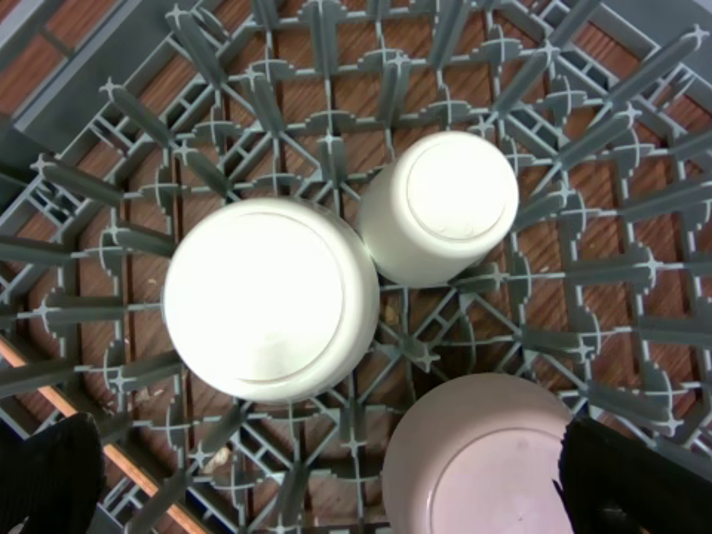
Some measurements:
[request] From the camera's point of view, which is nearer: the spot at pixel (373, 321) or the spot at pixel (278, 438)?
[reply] The spot at pixel (373, 321)
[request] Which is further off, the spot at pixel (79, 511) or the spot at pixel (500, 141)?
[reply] The spot at pixel (500, 141)
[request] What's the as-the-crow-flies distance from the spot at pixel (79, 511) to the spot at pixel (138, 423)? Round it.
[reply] 24 cm
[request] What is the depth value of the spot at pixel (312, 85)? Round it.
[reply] 33 cm
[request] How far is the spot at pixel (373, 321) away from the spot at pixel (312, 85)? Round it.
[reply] 18 cm
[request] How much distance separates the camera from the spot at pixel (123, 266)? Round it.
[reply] 32 cm
